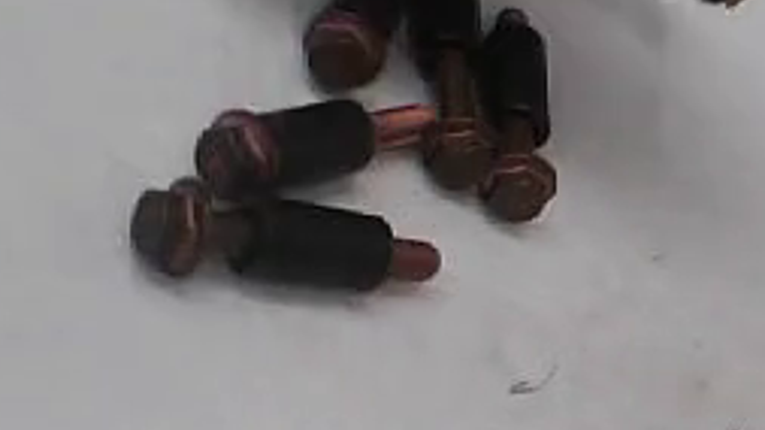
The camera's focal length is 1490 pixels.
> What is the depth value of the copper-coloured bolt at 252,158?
0.313 metres.
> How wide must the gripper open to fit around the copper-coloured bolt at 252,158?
0.017 metres.
